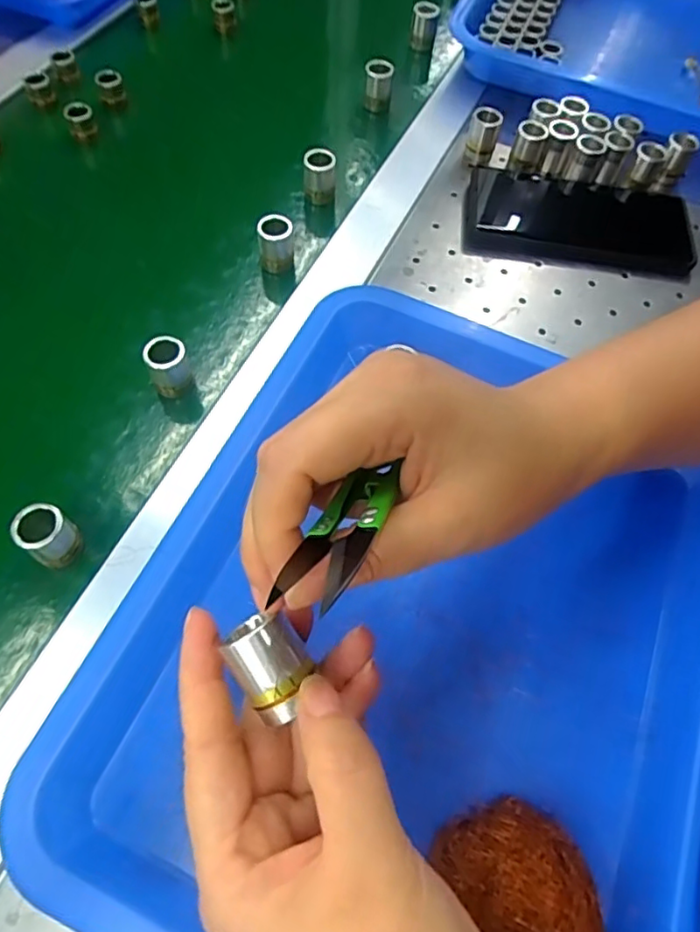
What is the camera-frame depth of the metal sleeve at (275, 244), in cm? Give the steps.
Edges: (272, 213), (279, 275)
Real span across the line of sight ≈ 4.2 cm
Span in the image = √((279 − 272)² + (275 − 213)²) = 62 px
Focal length ≈ 580 px
Distance from the camera = focal length × real span ÷ span in the image = 580 × 4.2 ÷ 62 = 39.3 cm
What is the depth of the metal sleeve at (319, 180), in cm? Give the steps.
Edges: (319, 147), (319, 206)
Real span across the line of sight ≈ 4.3 cm
Span in the image = 206 − 147 = 59 px
Distance from the camera = focal length × real span ÷ span in the image = 580 × 4.3 ÷ 59 = 42.3 cm
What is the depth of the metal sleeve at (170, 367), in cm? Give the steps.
Edges: (157, 336), (180, 395)
Real span across the line of sight ≈ 3.7 cm
Span in the image = √((180 − 157)² + (395 − 336)²) = 63 px
Distance from the camera = focal length × real span ÷ span in the image = 580 × 3.7 ÷ 63 = 34.1 cm
